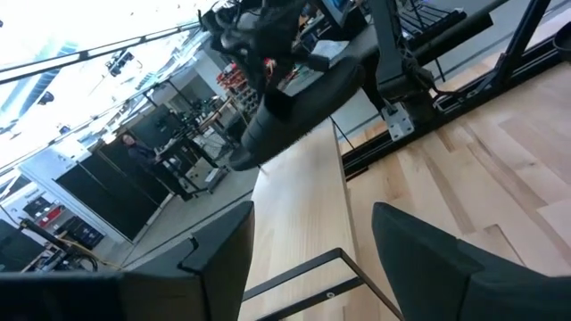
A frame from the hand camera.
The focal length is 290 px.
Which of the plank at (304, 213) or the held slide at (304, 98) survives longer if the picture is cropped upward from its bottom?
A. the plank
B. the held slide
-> B. the held slide
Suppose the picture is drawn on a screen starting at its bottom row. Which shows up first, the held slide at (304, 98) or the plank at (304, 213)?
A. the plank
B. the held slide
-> A. the plank
